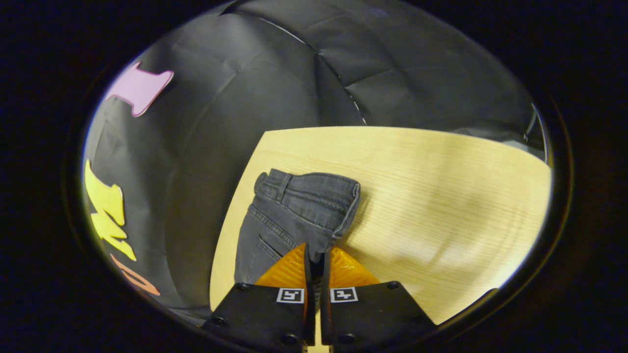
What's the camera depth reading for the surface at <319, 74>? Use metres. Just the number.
0.445
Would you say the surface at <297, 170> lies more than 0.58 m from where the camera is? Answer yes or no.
No.
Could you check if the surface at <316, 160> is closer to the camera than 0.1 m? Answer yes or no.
No.
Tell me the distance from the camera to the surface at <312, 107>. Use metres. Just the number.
0.473
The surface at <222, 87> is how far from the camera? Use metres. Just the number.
0.303
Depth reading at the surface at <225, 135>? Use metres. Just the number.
0.364
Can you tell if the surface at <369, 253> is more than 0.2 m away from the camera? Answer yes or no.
No.
